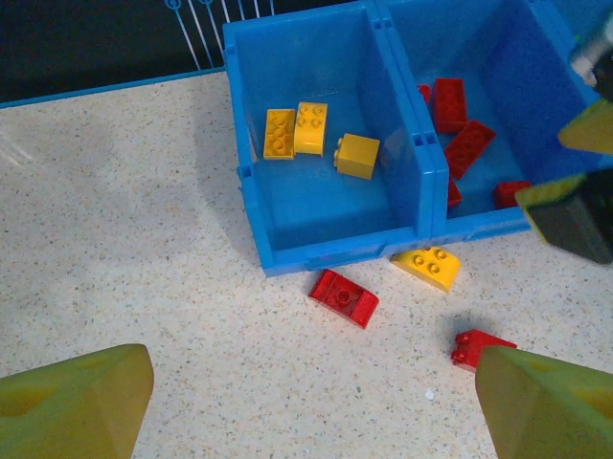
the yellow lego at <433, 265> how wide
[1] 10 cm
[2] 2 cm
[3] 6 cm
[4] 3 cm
[4]
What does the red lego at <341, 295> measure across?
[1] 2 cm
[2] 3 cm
[2]
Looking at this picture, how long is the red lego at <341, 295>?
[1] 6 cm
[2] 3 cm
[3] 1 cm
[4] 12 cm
[1]
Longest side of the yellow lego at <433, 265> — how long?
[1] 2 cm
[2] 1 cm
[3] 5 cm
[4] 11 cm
[3]
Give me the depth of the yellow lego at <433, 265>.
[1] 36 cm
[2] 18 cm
[1]
